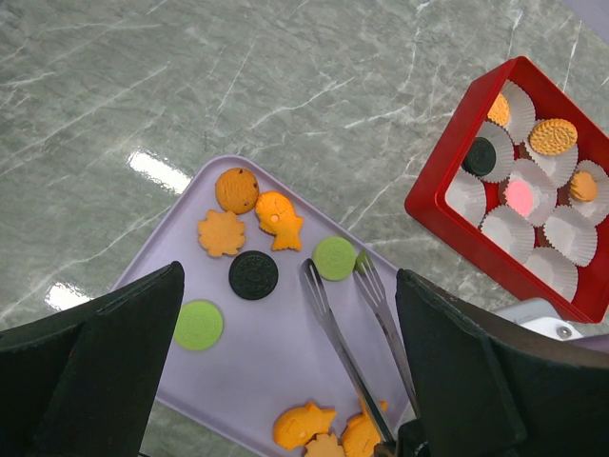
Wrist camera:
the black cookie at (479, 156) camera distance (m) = 0.425
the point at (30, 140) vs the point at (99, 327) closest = point at (99, 327)
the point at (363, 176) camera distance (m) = 0.399
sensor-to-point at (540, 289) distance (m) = 0.393
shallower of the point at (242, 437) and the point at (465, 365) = point at (465, 365)
